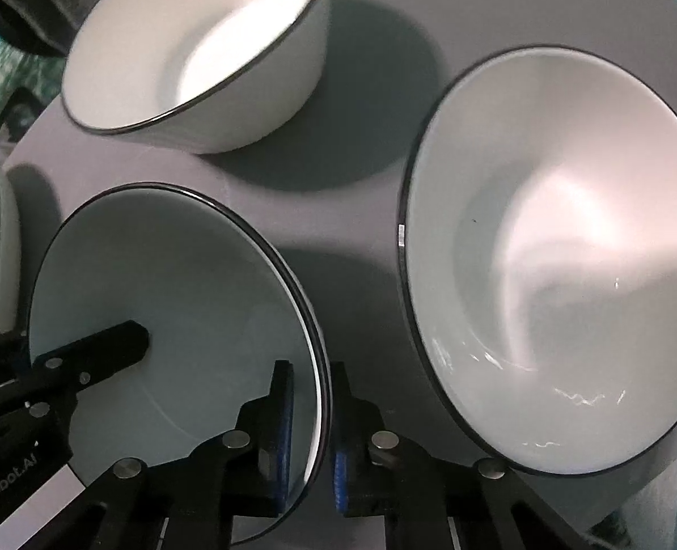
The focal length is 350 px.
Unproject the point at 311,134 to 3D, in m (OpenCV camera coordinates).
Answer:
(-0.013, -0.073, 0.172)

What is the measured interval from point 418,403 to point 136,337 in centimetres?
13.7

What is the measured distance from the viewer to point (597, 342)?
139 mm

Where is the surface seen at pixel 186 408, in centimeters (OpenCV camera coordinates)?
(-7.0, 6.2, 14.3)

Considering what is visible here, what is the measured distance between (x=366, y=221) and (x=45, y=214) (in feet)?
0.80

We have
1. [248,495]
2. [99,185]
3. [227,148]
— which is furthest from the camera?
[99,185]

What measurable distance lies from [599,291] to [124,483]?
0.20 metres

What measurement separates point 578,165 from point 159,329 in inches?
8.72

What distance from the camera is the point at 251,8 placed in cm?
17.9

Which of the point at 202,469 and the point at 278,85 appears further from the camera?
the point at 278,85

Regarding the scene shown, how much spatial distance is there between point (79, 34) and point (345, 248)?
0.720 feet

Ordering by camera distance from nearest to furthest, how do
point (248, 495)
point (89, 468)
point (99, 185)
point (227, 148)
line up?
1. point (248, 495)
2. point (89, 468)
3. point (227, 148)
4. point (99, 185)

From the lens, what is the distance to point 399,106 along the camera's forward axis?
166 mm

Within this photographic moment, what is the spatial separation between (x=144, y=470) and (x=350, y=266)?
0.13 meters

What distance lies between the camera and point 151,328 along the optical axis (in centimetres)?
14.5

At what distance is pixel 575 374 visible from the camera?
0.14 m

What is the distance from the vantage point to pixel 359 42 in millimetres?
169

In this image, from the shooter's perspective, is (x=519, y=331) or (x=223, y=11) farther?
(x=223, y=11)

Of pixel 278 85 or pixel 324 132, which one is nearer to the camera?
pixel 278 85

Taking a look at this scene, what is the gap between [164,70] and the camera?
0.18 meters

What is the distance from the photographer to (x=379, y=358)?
16.2cm

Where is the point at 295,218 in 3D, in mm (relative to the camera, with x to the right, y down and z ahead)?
(-21, -28, 171)

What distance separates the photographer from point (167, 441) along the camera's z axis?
0.14 metres
